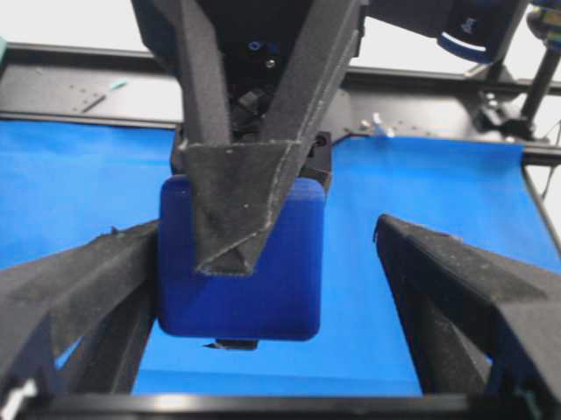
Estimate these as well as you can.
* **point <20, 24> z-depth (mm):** 880
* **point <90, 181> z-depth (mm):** 610
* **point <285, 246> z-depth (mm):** 130
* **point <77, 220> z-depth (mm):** 567
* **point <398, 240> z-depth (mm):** 143
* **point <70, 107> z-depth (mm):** 715
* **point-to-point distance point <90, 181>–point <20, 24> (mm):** 427
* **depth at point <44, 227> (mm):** 557
